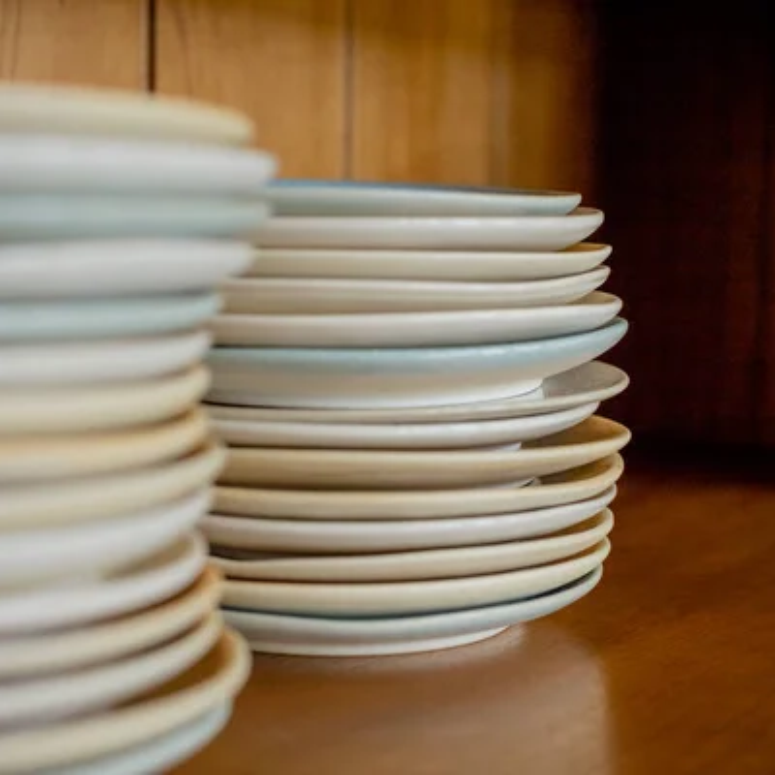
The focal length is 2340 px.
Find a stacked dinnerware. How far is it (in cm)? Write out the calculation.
Pixel: (411, 419)
Edge pixels: (349, 651), (473, 190)
Size in the image = √((473 − 349)² + (651 − 190)²) = 477 px
Physical size ≈ 21.2 cm
Depth = focal length × physical size / size in the image = 2340 × 21.2 / 477 = 104.0 cm
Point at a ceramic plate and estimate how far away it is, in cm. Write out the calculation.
Pixel: (398, 372)
Edge pixels: (216, 384), (626, 330)
Size in the image = √((626 − 216)² + (384 − 330)²) = 414 px
Physical size ≈ 18.4 cm
Depth = focal length × physical size / size in the image = 2340 × 18.4 / 414 = 104.0 cm
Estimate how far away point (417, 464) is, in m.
1.035
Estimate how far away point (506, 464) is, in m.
1.057
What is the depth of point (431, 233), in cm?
104.1
